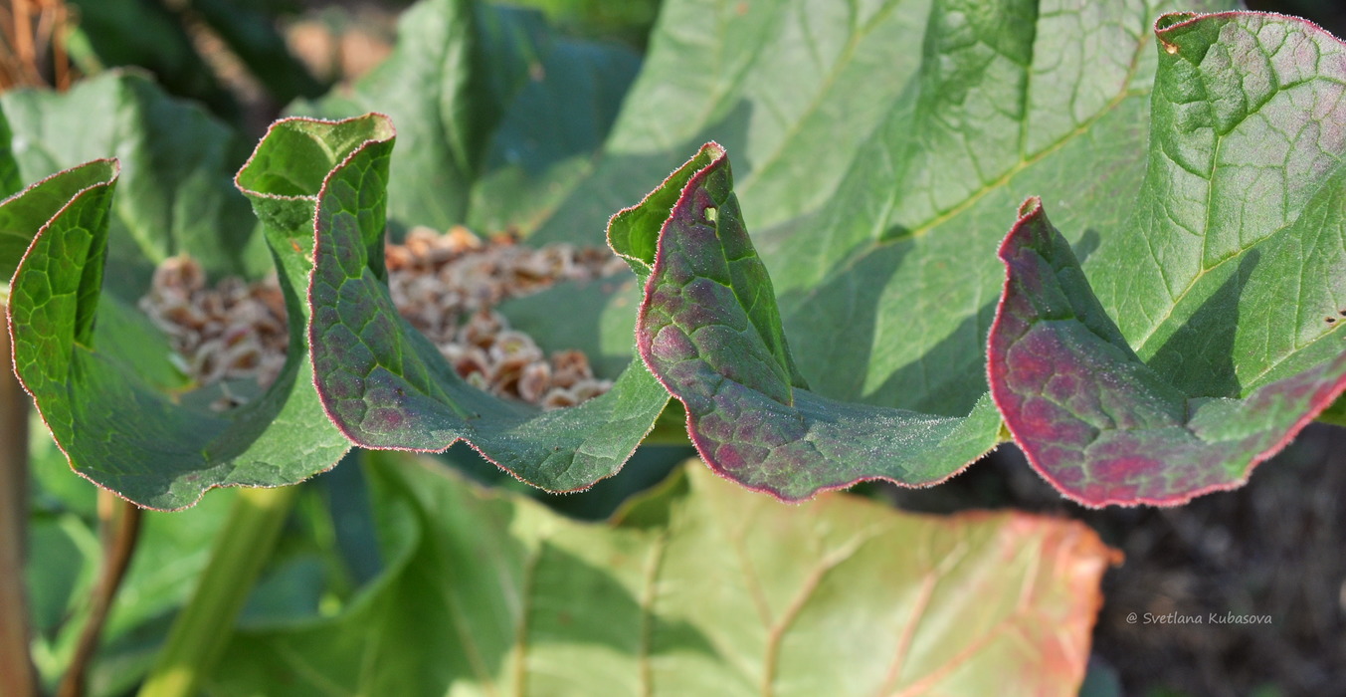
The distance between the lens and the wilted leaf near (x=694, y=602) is 14.1 inches.
